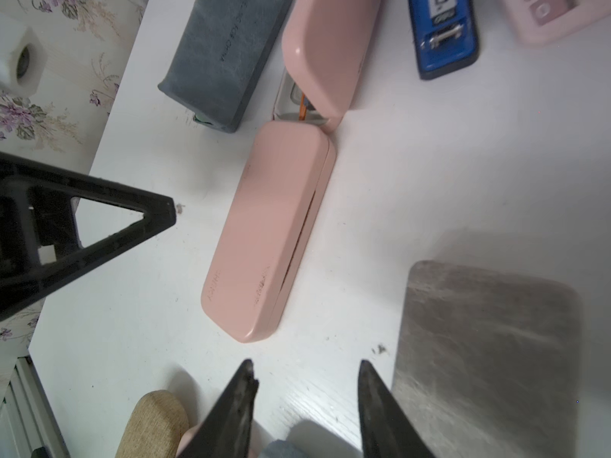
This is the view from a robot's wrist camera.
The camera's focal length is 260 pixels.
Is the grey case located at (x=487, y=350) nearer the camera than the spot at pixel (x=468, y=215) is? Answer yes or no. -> Yes.
